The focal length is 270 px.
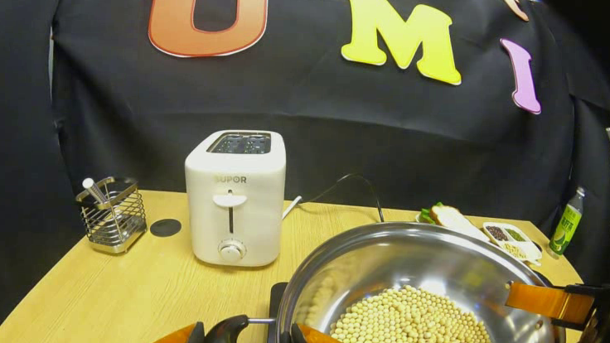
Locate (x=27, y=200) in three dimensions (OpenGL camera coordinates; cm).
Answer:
(-59.6, -3.6, -33.6)

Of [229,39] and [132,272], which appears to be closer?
[132,272]

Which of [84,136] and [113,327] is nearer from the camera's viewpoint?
[113,327]

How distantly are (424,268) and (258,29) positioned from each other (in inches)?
23.28

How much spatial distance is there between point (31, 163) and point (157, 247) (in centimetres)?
41.4

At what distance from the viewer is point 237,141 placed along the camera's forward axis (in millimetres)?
376

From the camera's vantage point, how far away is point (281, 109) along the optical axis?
0.58 meters

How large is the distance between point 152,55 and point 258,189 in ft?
1.54

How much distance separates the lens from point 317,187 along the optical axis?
0.65 m

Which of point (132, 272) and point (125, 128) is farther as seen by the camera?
point (125, 128)

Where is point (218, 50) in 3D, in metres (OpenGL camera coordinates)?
(-0.171, 0.314, -0.510)

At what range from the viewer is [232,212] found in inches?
11.08

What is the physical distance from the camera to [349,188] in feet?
2.15

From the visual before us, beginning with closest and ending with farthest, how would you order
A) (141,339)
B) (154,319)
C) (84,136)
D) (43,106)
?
(141,339) → (154,319) → (43,106) → (84,136)

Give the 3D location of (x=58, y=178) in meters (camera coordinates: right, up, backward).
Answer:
(-0.567, 0.014, -0.423)

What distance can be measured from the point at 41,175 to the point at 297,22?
708 millimetres

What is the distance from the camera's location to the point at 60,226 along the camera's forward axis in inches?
16.54

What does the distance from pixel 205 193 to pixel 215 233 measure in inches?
2.30

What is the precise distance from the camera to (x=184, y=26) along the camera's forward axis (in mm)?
470

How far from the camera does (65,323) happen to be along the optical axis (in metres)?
0.14

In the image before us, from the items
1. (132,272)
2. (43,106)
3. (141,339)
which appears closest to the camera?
(141,339)

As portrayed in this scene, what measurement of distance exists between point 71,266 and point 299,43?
0.65m

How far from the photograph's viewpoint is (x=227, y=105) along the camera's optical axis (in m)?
0.55
